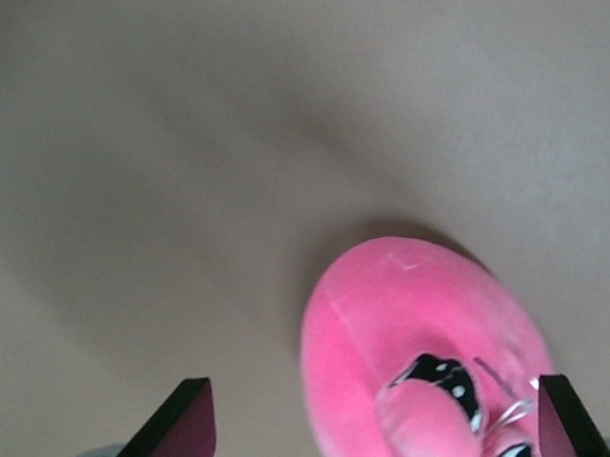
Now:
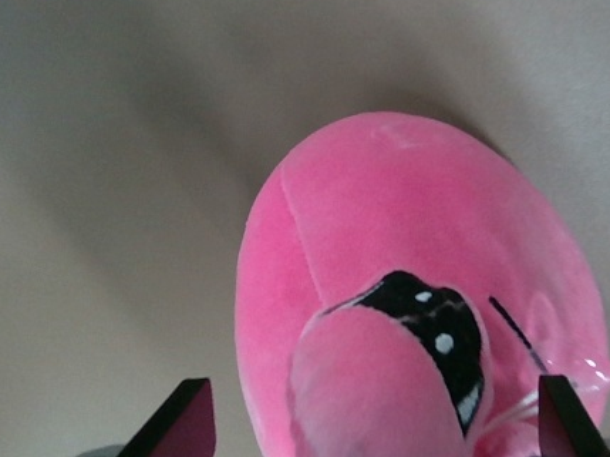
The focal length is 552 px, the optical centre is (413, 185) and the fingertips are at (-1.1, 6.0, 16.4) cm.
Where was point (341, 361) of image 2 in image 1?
[408, 410]
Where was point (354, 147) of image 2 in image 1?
[375, 273]
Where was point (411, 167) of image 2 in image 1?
[415, 283]
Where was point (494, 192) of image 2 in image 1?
[467, 290]
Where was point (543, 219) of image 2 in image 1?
[499, 299]
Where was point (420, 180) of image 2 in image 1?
[422, 290]
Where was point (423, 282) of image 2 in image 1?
[439, 358]
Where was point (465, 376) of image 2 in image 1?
[471, 407]
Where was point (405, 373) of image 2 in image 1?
[442, 410]
